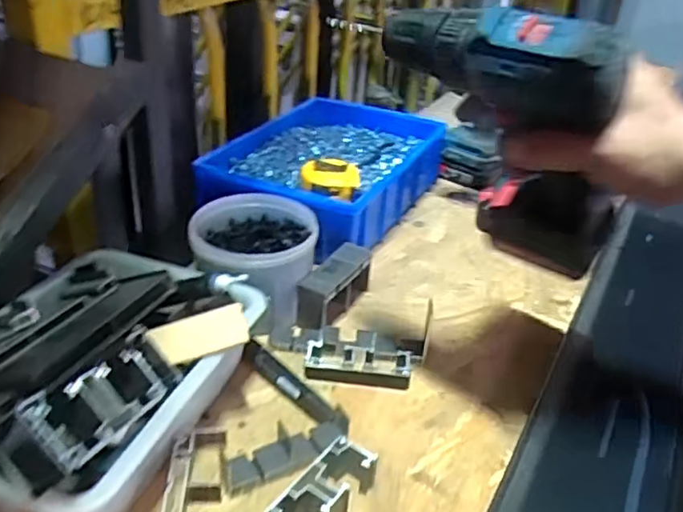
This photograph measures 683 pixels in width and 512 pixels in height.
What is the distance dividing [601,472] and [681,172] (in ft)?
0.778

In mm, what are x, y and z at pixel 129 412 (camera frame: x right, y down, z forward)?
(-135, 99, 405)

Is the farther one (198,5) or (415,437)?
(198,5)

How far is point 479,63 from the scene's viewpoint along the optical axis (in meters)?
0.377

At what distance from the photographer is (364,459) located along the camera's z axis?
43.5 cm

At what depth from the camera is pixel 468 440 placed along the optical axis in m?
0.501

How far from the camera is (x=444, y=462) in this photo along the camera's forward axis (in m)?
0.481

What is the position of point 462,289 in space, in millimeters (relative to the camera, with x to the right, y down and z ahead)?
(129, 35, 681)

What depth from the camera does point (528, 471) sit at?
1.542ft

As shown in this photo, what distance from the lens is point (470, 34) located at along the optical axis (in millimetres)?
375

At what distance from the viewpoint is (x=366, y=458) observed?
0.437 metres

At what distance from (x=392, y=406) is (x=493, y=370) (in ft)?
0.337

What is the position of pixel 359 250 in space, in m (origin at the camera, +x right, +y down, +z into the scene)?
(0.018, -0.006, 0.640)

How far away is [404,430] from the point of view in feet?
1.652

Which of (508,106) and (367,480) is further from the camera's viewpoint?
(367,480)

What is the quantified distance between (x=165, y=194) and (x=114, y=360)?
22.9 cm

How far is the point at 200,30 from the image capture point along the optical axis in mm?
891

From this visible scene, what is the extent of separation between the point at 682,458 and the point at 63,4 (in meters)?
0.689

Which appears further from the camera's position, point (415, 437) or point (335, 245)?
point (335, 245)

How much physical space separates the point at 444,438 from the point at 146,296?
0.258 m

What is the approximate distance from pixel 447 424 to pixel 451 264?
0.807 feet

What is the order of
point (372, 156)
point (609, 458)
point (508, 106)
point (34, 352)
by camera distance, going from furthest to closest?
point (372, 156), point (609, 458), point (34, 352), point (508, 106)

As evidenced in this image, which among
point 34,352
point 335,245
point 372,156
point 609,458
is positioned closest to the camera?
point 34,352
